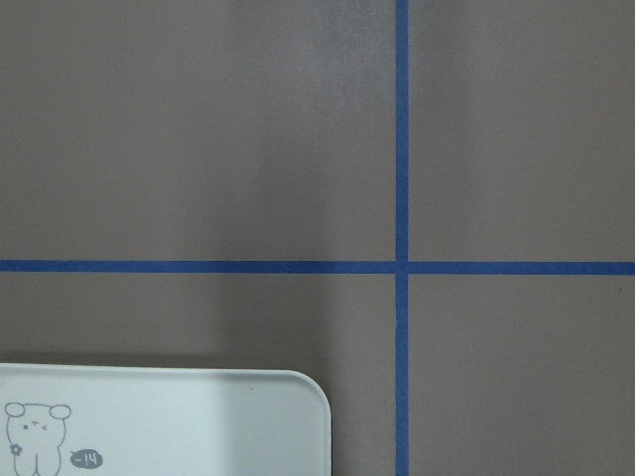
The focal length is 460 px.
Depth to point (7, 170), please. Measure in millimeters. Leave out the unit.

398

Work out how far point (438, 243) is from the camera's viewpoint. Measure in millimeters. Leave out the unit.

363

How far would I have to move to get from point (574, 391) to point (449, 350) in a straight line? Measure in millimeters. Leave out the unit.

98

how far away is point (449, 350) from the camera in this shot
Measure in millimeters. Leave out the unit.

359

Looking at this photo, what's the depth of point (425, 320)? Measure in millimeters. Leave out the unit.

362

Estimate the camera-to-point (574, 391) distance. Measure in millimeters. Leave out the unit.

350

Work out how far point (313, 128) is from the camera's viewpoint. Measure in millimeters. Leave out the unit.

375

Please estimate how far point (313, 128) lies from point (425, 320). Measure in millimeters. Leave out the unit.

179

